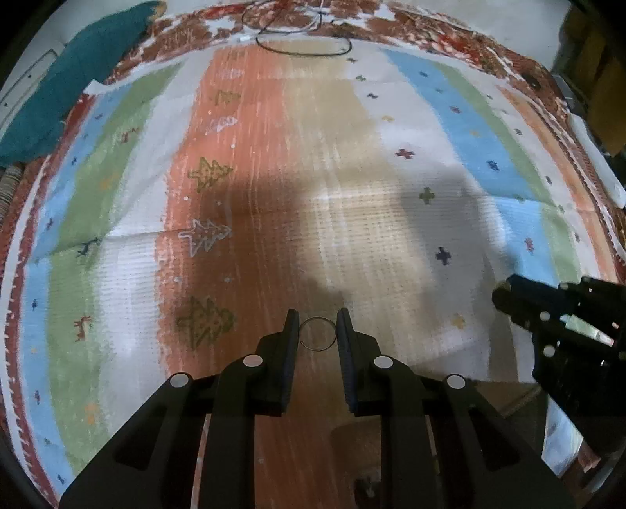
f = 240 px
In camera coordinates, point <364, 421> has a depth of 13.6 centimetres.
Weighing point <401, 92> against point <141, 175> for camera distance, the nearer is point <141, 175>.
The camera sees point <422, 338> at a depth of 16.0 centimetres.
Of the pair point <257, 399> and point <497, 140>, the one farther out is point <497, 140>.
The z-distance from the camera to point <385, 371> is 7.0 centimetres.
The actual distance between point <364, 421> and point <497, 140> is close to 40.2 centimetres.
